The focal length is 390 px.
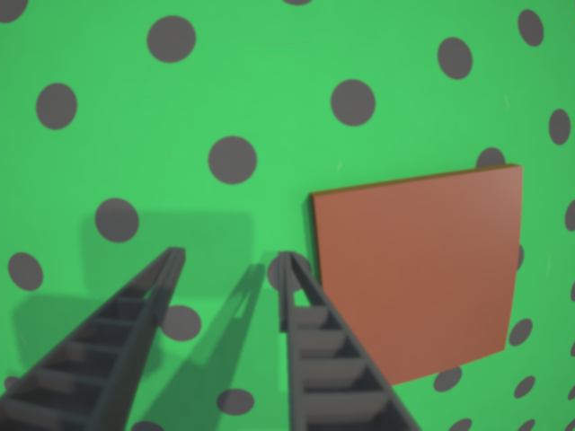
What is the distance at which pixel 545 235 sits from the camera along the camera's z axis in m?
0.15

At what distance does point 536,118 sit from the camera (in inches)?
5.50

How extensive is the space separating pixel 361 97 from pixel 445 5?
0.164ft

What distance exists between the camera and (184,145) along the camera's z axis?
0.12m

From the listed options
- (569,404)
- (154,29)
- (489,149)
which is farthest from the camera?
(569,404)

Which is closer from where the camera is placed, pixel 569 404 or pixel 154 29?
pixel 154 29

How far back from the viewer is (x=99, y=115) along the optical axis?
11.5 centimetres

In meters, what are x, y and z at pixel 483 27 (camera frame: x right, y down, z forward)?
(0.076, -0.071, 0.127)

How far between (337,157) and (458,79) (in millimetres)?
56

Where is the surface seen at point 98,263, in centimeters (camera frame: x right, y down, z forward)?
(-6.7, 1.7, 12.8)

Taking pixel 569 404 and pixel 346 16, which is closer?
pixel 346 16

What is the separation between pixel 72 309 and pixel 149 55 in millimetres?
96

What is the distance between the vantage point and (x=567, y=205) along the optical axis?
15.4 centimetres

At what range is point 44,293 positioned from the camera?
127mm

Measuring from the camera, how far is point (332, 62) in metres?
0.12

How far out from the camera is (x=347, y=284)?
0.14 meters

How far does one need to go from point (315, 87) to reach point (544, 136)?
10.4cm

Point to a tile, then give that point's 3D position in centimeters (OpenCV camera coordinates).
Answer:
(423, 265), at (5.0, 1.8, 13.9)
